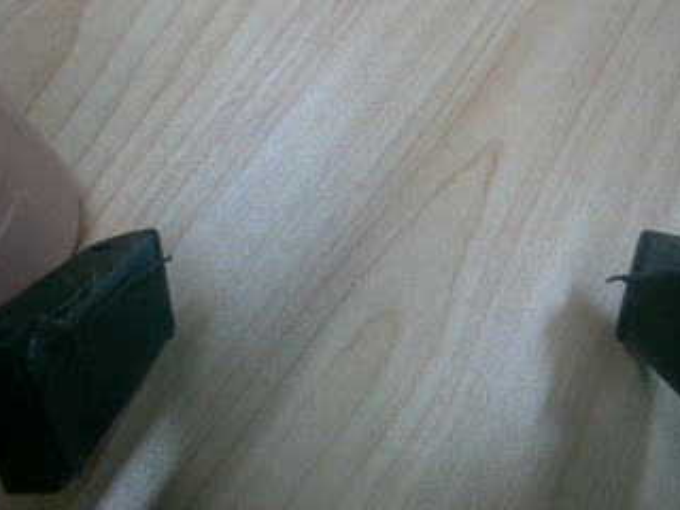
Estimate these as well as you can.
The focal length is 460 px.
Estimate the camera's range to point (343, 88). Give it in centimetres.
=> 12 cm
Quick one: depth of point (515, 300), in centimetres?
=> 10 cm
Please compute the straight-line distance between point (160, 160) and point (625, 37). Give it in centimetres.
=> 13 cm
